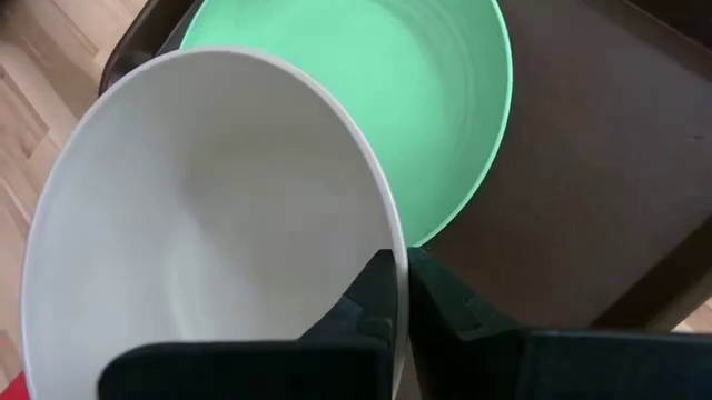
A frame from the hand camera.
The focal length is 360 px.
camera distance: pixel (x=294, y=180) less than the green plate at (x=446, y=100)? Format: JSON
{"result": true}
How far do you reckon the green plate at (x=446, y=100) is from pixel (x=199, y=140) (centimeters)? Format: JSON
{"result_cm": 16.3}
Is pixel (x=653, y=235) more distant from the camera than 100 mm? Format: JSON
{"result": true}
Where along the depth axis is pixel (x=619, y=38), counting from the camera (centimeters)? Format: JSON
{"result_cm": 22.6}
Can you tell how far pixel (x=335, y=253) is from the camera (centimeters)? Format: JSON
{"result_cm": 16.2}
